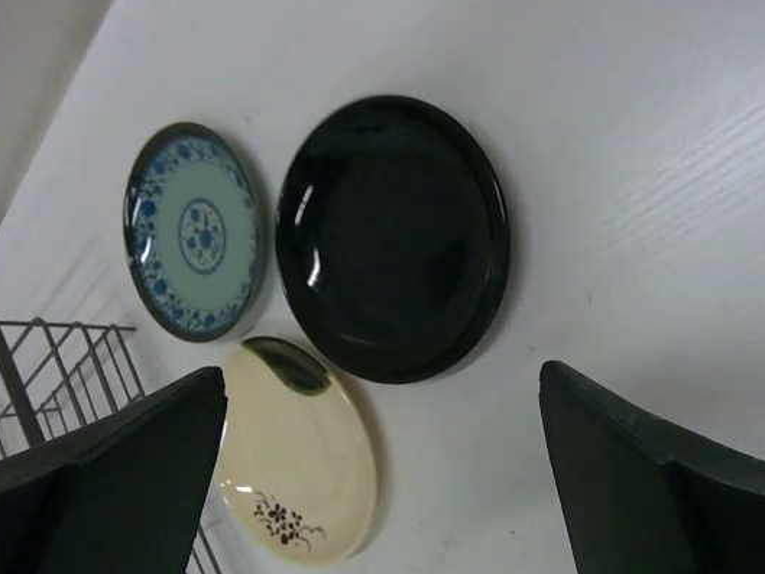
<question>Say whether the teal-blue plate located at <194, 232> is less than 40 cm from the pincer tips. Return a boolean.</question>
<answer>True</answer>
<question>Say whether the beige plate located at <294, 467> is less than 20 cm from the pincer tips. Return a boolean.</question>
<answer>False</answer>
